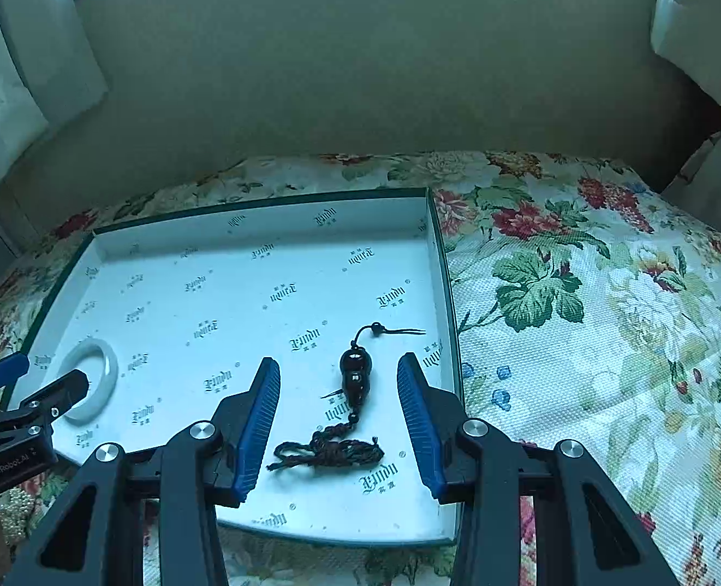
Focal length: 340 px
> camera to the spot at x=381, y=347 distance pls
Approx. 19.0 centimetres
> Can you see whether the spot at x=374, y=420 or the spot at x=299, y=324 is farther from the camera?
The spot at x=299, y=324
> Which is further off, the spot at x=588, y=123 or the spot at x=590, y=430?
The spot at x=588, y=123
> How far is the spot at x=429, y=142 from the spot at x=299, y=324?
Approx. 33.9 centimetres
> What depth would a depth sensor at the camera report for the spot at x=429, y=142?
Approx. 42.1 centimetres
